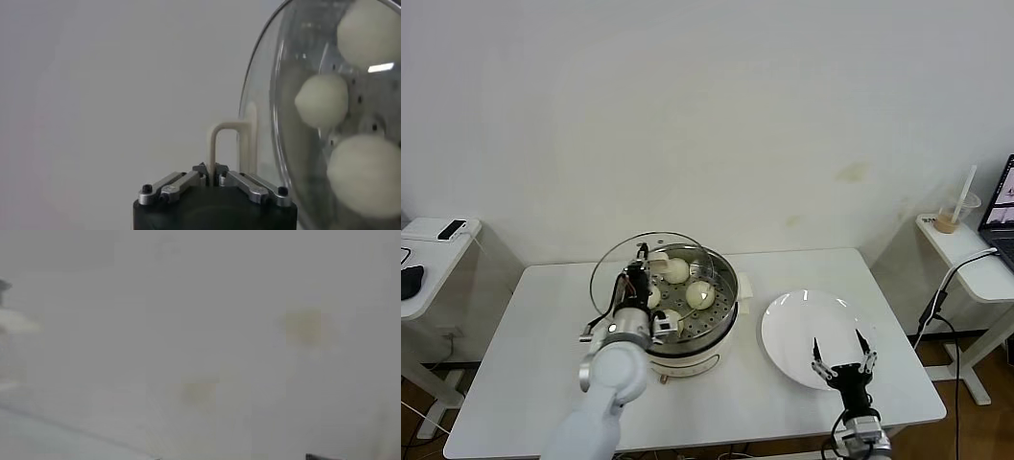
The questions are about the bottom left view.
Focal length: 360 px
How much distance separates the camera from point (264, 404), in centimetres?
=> I'd estimate 68.2cm.
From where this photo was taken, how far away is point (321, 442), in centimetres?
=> The depth is 68.9cm.
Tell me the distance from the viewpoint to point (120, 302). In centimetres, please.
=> Estimated at 66.7cm.
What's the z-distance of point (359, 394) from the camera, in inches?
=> Roughly 27.2in from the viewpoint.
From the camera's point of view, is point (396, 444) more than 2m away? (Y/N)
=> N
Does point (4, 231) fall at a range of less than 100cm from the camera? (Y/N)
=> Y
